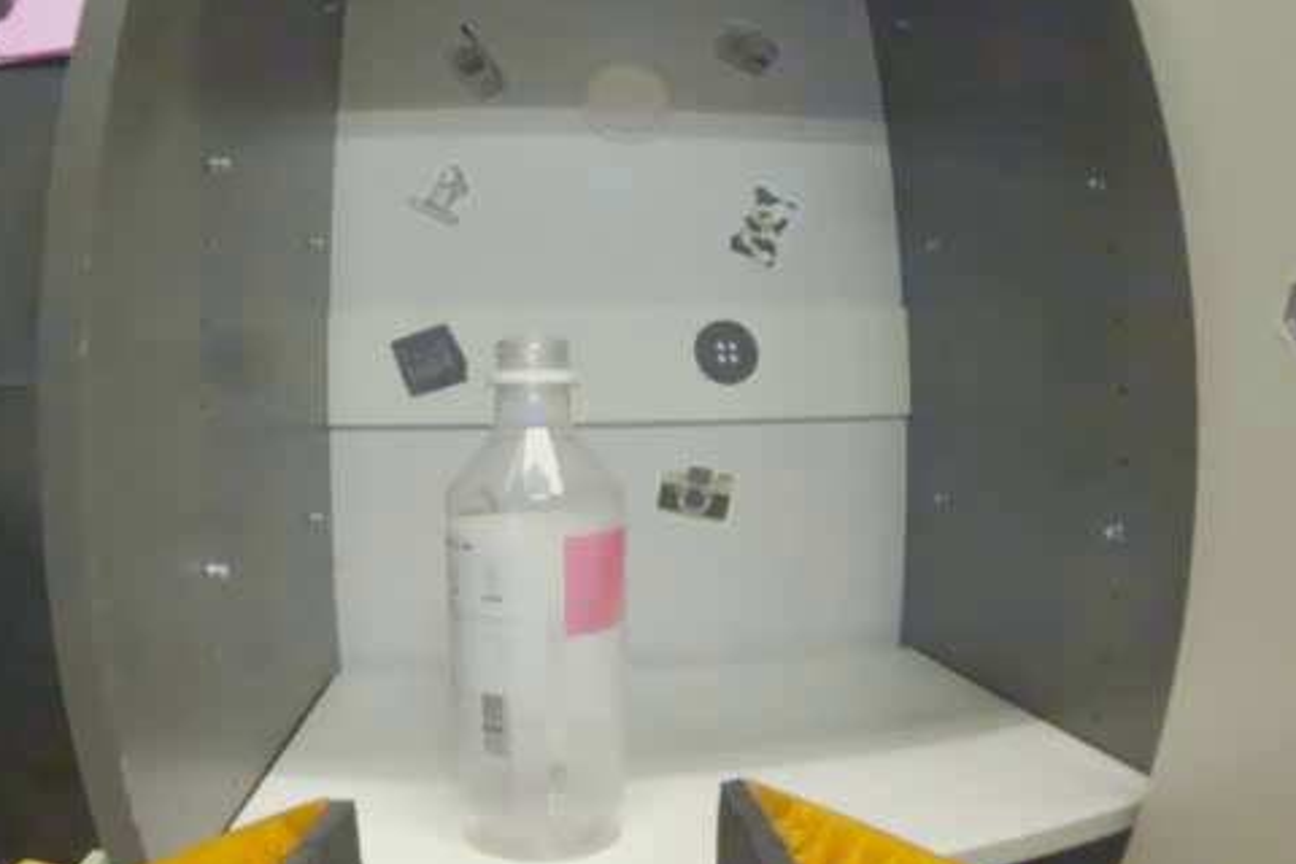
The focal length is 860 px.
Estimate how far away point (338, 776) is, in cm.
34.2
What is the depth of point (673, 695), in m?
0.459
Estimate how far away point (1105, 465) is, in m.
0.318
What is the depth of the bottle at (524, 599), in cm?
29.5
